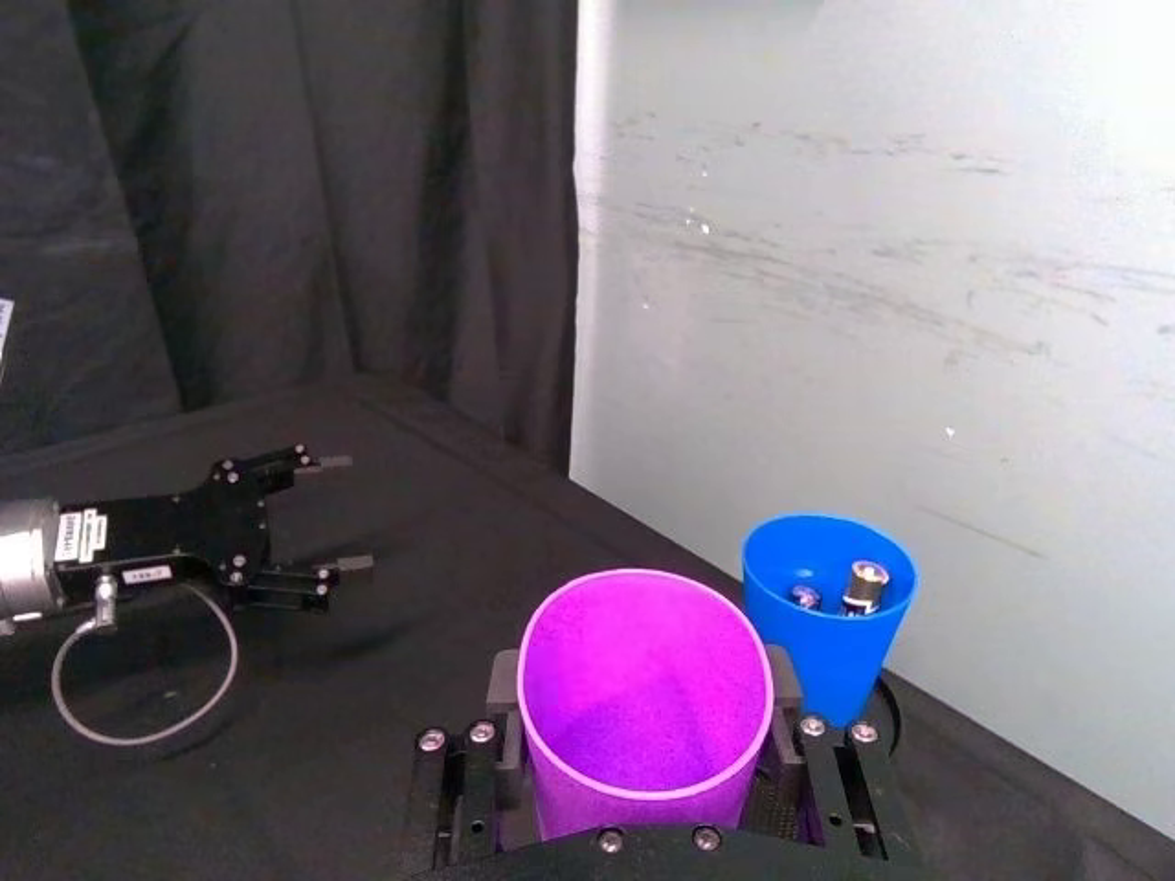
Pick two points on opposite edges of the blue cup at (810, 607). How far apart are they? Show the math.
Real span ≈ 5.6 cm
Opposite edges: (741, 576), (890, 644)
Apparent span = √((890 - 741)² + (644 - 576)²) = 164 px
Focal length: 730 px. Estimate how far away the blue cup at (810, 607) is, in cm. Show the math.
Depth = focal length · real span / apparent span = 730 · 5.6 / 164 = 24.9 cm
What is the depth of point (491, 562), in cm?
56.2
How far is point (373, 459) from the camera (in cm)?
70.0
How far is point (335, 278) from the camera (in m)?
0.829
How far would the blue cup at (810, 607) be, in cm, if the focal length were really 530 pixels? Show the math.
Depth = focal length · real span / apparent span = 530 · 5.6 / 164 = 18.1 cm
